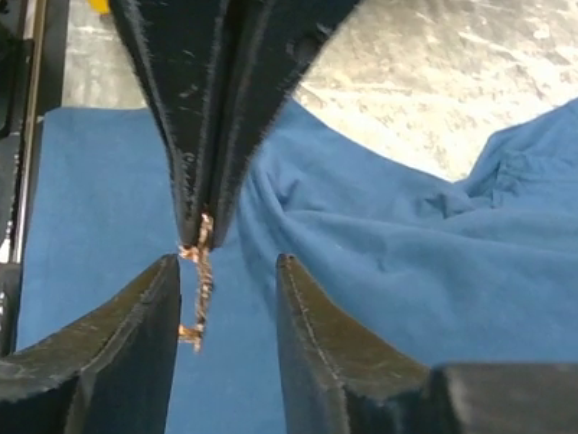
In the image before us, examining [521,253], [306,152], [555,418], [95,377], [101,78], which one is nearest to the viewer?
[555,418]

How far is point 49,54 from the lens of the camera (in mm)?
524

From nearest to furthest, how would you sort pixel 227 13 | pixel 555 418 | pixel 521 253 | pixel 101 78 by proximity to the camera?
pixel 555 418
pixel 227 13
pixel 521 253
pixel 101 78

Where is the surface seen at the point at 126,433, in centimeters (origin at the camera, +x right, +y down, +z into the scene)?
(-2.5, 3.3, 8.7)

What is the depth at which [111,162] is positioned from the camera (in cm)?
46.0

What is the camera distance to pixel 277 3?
103mm

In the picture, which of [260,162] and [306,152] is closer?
[260,162]

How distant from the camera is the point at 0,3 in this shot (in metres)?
0.532

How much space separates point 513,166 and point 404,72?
12.5 cm

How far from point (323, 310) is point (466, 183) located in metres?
0.346

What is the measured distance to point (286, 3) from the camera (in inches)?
4.06

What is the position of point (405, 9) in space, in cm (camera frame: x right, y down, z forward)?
(10.8, -19.3, 52.7)

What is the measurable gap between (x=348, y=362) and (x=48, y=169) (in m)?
0.437

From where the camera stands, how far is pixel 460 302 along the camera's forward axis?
0.306 m

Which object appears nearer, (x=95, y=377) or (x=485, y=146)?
(x=95, y=377)

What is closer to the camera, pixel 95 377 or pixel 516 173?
pixel 95 377

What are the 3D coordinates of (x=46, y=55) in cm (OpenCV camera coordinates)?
(-23.3, -15.6, 52.3)

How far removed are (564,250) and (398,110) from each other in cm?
20.8

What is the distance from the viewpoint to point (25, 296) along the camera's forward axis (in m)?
0.409

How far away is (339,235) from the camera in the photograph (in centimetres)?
36.3

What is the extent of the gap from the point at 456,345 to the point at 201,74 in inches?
9.23

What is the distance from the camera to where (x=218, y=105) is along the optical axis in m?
0.129

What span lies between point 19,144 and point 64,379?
463 mm
